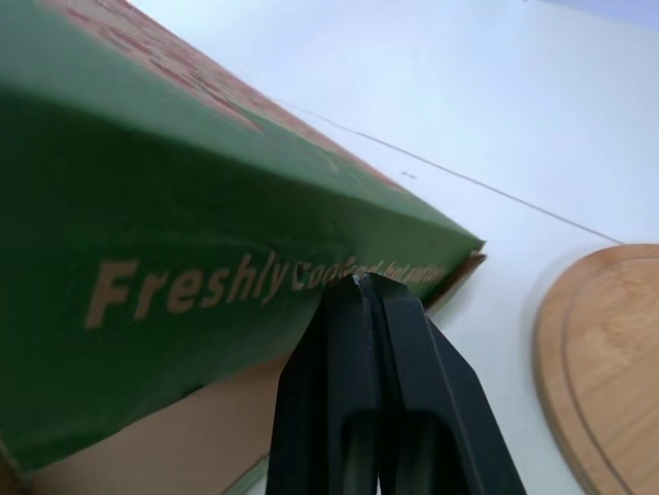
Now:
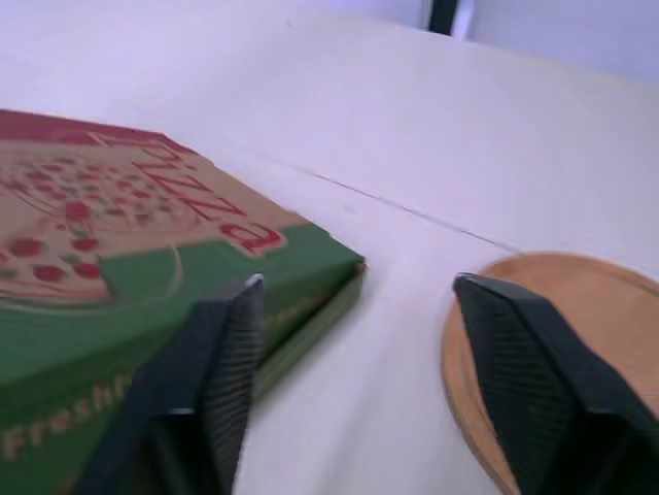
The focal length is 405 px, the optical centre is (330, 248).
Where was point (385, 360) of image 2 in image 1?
[477, 359]
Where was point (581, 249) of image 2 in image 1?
out of view
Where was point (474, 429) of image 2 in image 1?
[595, 449]
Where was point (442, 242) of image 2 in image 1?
[526, 227]
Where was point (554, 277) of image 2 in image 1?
out of view
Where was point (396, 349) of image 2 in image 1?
[489, 346]
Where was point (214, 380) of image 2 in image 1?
on the gripper
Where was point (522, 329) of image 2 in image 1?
on the gripper
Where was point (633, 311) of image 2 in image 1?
out of view
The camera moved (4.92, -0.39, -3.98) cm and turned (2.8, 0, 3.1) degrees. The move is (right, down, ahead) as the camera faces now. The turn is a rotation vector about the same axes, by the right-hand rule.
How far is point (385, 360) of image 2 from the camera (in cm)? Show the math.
Match in image 1: (477, 359)
Lens distortion: small
With the camera's turn undone = (477, 359) rotated by (-2.8, 0, -3.1) degrees = (486, 372)
Shift in x = 486 - 385 = 101 px
Pixels from centre = 486 - 330 = 156 px
Depth = (focal length * move right - pixels from centre * move ahead) / shift = (405 * 4.92 - 156 * (-3.98)) / 101 = (1992.6 - (-620.88)) / 101 = 2613.48 / 101 = 25.9 cm
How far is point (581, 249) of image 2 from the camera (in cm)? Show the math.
Match in image 1: out of view, so can't triangulate
Depth: about 33.1 cm
